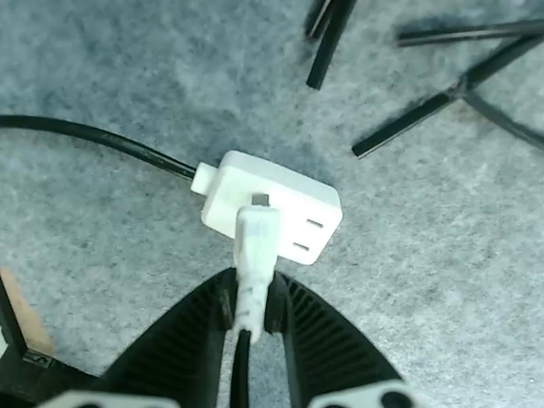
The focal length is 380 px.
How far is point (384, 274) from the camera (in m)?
0.179
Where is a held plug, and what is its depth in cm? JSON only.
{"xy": [256, 246], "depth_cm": 11.4}
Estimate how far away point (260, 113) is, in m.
0.138
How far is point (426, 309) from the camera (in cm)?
19.2
